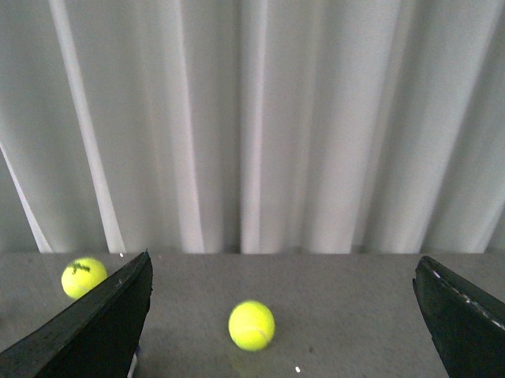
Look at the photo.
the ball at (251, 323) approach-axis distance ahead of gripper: 212 millimetres
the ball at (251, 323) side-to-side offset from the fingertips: left: 11 millimetres
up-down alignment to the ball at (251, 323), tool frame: down: 308 millimetres
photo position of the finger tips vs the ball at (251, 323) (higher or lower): higher
